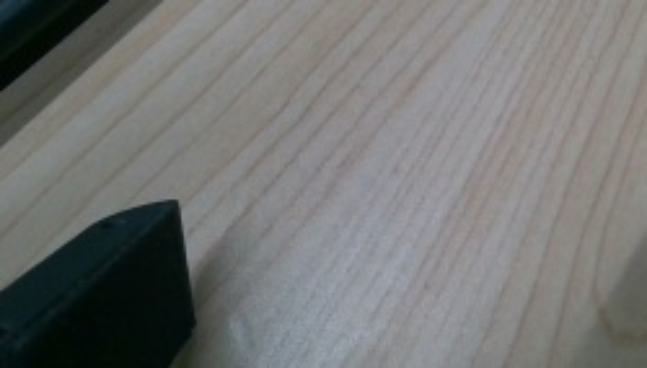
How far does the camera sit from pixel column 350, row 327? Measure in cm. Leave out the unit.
10.3
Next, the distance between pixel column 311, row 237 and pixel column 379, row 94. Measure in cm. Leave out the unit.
3.6
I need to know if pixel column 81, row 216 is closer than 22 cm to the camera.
Yes
